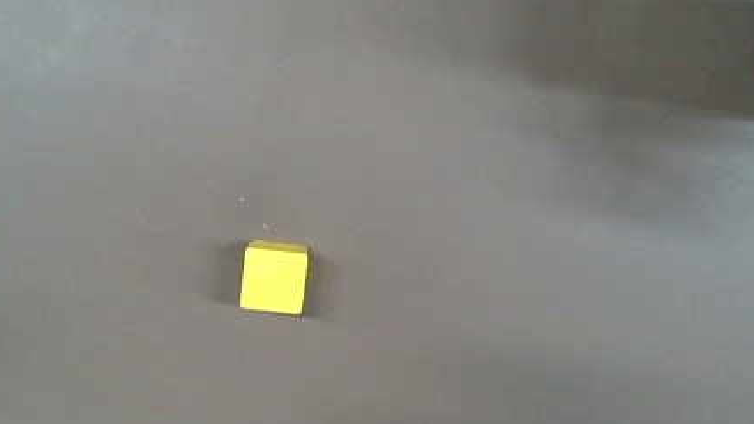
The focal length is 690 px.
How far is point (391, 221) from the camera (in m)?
0.583
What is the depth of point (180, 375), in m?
0.599
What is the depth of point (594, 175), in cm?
57.6
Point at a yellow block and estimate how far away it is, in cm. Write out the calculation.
Pixel: (274, 285)
Opposite edges: (270, 312), (278, 243)
Size in the image = √((278 − 270)² + (312 − 243)²) = 69 px
Physical size ≈ 5.4 cm
Distance = focal length × physical size ÷ size in the image = 690 × 5.4 ÷ 69 = 54.0 cm
